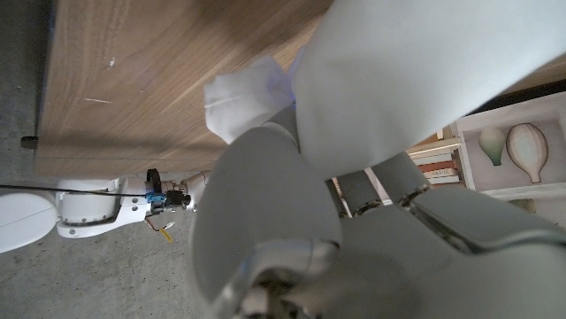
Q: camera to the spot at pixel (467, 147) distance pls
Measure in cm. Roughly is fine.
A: 50 cm
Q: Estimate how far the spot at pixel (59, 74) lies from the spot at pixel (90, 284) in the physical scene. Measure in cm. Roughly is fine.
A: 66 cm
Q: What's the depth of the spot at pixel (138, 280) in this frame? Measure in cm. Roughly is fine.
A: 67 cm
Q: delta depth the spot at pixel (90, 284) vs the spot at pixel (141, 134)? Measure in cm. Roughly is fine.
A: 22 cm
